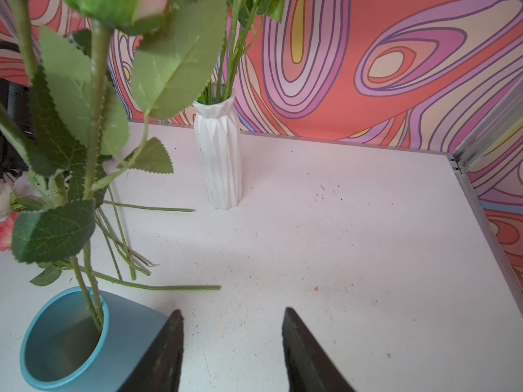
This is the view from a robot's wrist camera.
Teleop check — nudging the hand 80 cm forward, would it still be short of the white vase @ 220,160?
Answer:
No
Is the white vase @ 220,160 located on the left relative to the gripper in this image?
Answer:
Yes
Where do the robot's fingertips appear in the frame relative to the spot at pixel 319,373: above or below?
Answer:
Above
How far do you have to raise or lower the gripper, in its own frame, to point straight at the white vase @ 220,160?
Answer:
Down 3.7 cm
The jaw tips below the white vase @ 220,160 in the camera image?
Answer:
Yes
